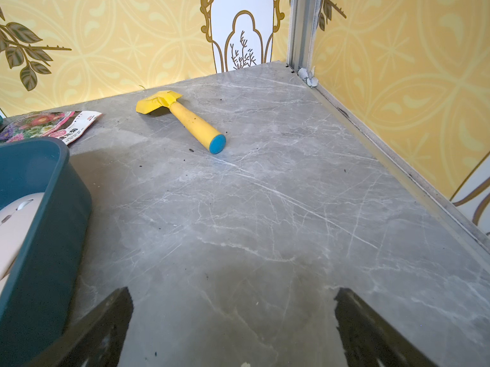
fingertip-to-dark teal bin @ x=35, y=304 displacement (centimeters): 11 to the left, 3 down, 2 forward
